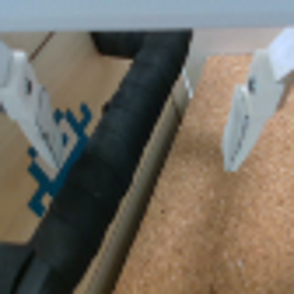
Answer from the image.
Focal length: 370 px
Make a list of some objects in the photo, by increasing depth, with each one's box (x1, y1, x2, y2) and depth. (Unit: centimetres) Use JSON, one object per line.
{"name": "black foam tube", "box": [14, 32, 192, 294], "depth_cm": 16.4}
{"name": "wooden board", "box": [0, 32, 49, 56], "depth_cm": 23.2}
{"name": "wooden board", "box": [0, 32, 186, 294], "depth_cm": 27.1}
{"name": "cork board", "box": [116, 56, 294, 294], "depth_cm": 32.2}

